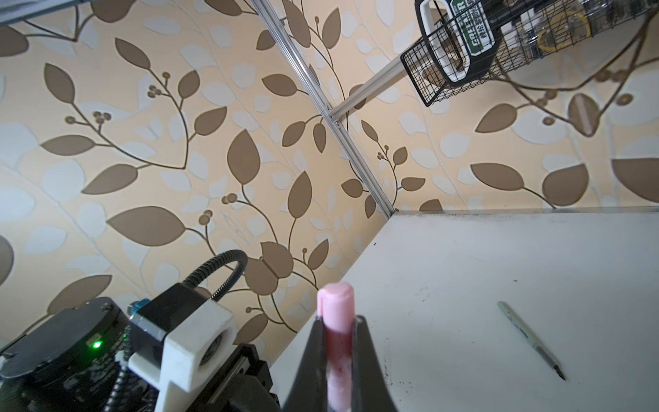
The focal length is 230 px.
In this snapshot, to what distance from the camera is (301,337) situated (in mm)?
669

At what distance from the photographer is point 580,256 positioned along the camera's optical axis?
38.4cm

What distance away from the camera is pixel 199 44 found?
2.160 feet

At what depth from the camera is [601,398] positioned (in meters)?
0.259

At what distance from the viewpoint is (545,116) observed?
1.379 ft

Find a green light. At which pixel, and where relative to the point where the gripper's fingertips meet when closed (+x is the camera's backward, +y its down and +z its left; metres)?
(96, 345), offset (-0.078, 0.050, 0.181)

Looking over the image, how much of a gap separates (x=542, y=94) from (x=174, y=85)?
84.2cm

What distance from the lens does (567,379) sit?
11.27 inches

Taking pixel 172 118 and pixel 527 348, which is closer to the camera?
pixel 527 348

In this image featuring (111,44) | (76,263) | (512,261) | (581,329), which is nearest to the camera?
(581,329)

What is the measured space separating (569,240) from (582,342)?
0.601 ft

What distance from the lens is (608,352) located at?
282mm

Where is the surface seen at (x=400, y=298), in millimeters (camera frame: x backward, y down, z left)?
(-551, 215, -157)

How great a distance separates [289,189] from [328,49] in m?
0.416

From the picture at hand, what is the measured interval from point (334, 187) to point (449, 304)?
520 mm

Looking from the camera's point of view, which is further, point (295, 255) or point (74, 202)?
point (295, 255)

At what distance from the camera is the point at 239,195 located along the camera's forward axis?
699 mm

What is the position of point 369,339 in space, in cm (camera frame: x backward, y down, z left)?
(-8.3, 4.6, -1.3)
